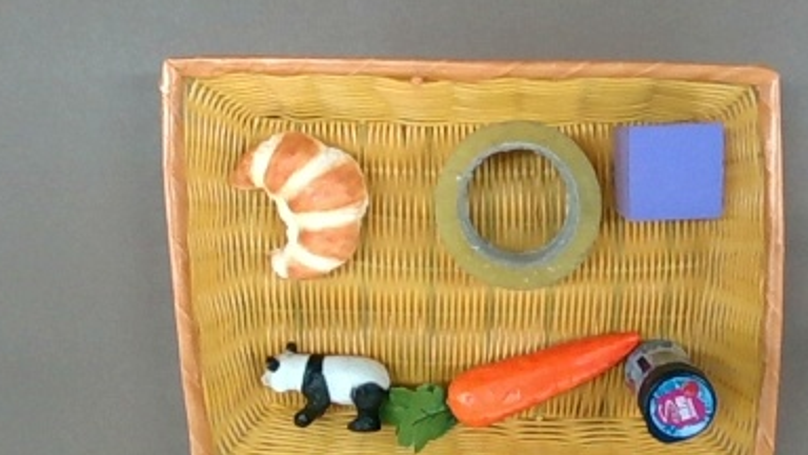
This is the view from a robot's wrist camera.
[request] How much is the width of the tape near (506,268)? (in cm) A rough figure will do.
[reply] 11
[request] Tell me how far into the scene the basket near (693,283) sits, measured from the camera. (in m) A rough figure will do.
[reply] 0.59
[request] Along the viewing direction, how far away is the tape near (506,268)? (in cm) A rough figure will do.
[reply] 55
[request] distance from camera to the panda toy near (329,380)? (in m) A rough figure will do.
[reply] 0.57
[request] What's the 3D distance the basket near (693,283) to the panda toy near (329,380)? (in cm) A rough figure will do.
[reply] 27
